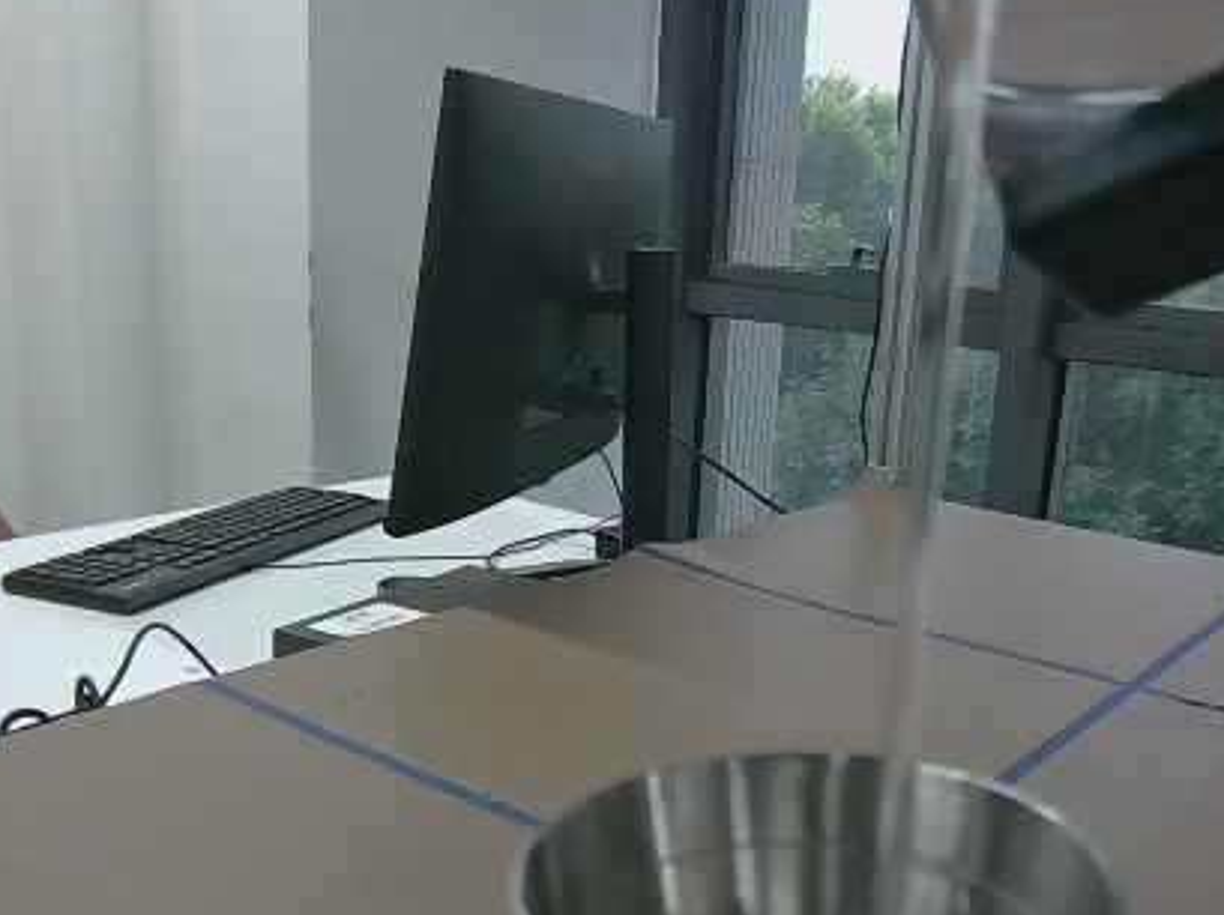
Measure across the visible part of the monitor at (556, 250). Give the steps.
Real size ≈ 31.4 cm
Endpoints: (526, 490), (576, 99)
Size in the image = sqrt((576 - 526)^2 + (490 - 99)^2) = 394 px
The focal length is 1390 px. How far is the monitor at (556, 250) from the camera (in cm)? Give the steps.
Distance = focal length * real size / size in the image = 1390 * 31.4 / 394 = 110.8 cm
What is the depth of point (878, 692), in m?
0.838
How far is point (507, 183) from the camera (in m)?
0.984
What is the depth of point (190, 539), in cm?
137.7
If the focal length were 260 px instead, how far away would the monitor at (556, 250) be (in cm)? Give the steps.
Distance = focal length * real size / size in the image = 260 * 31.4 / 394 = 20.7 cm
